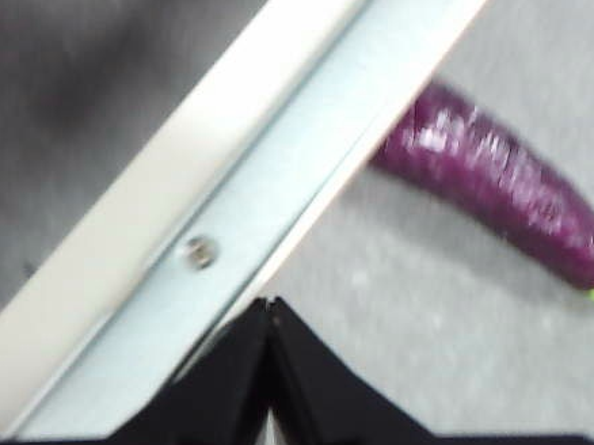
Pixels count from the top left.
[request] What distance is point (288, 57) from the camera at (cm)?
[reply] 14 centimeters
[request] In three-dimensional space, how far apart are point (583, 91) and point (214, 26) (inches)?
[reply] 7 inches
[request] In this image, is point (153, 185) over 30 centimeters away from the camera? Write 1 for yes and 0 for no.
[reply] 0
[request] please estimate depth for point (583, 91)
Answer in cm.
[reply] 28 centimeters
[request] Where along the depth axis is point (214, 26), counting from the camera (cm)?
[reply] 23 centimeters
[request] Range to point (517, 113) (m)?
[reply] 0.27 meters
